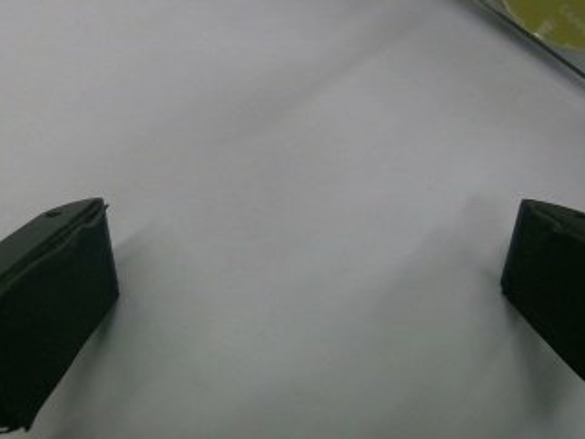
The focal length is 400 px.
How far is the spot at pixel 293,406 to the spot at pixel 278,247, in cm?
Estimated: 3.6 cm.
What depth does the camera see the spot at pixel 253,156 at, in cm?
It's about 10.9 cm away.
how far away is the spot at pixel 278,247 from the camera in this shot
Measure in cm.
I'd say 10.0 cm.
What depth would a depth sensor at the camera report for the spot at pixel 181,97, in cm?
11.6 cm.
